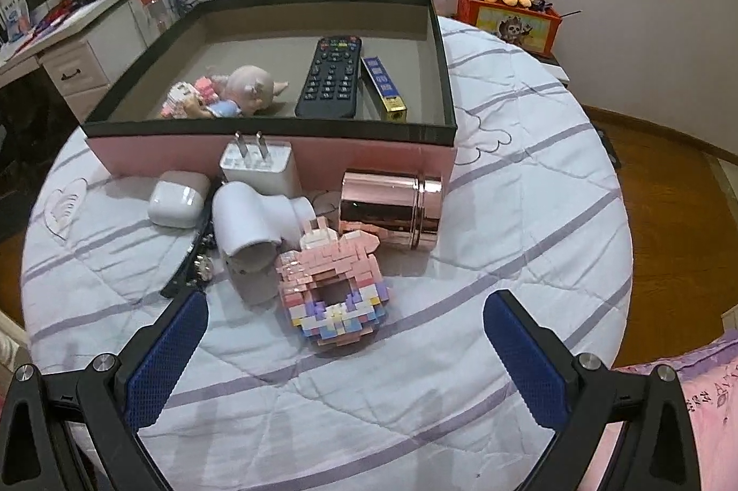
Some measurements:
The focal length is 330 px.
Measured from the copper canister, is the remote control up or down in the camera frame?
Up.

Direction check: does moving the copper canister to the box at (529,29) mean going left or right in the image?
Right.

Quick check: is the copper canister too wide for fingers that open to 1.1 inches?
Yes.

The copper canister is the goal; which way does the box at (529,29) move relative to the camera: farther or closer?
Closer.

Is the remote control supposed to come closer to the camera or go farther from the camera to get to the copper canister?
Closer.

